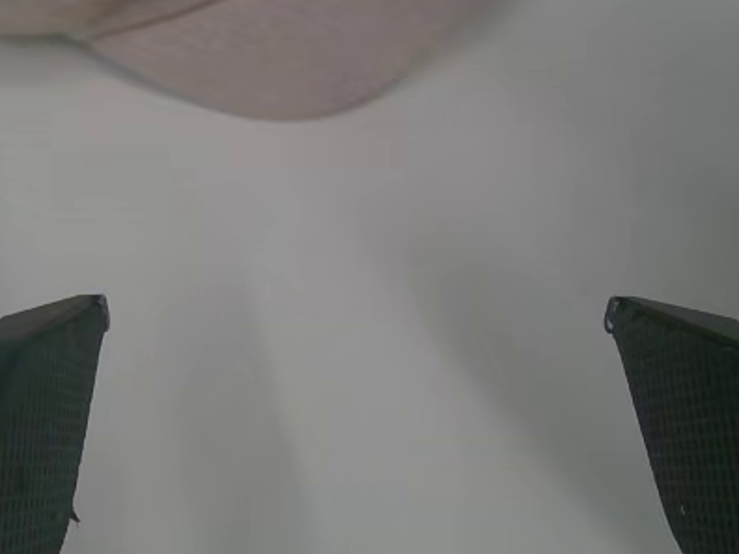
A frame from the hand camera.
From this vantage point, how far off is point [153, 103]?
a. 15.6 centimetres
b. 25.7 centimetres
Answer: b
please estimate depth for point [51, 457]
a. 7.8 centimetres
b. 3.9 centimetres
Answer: a
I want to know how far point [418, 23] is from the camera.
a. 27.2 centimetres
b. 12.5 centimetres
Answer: a
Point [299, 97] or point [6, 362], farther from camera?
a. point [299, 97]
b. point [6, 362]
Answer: a
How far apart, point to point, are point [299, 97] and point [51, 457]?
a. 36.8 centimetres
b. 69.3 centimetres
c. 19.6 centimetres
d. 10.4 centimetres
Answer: c
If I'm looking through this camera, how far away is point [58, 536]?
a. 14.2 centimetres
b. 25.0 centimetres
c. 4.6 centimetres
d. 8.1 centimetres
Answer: d
